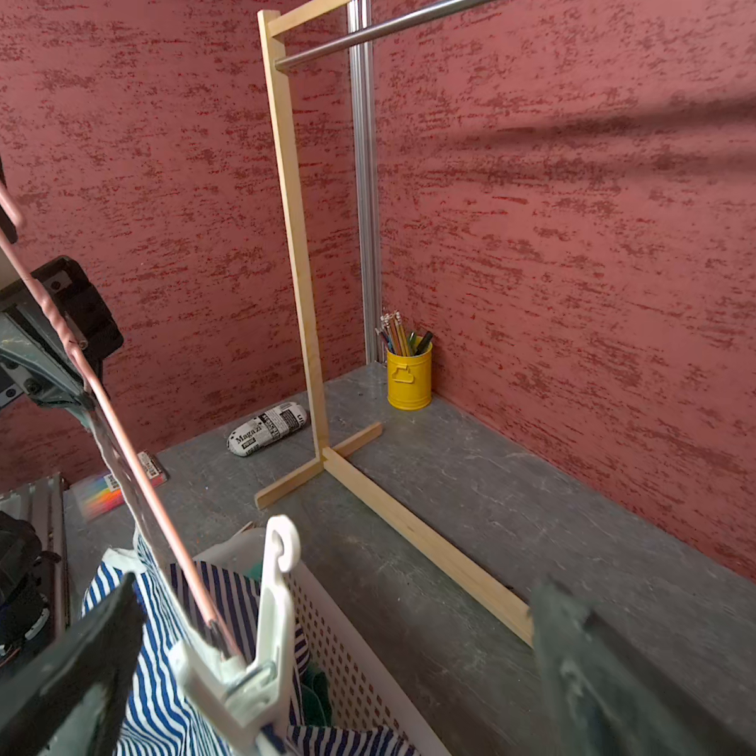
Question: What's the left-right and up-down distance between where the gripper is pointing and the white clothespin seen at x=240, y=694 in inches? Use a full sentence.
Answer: Depth aside, aligning with the white clothespin seen at x=240, y=694 needs a move of 1.0 inches to the left and 1.4 inches down.

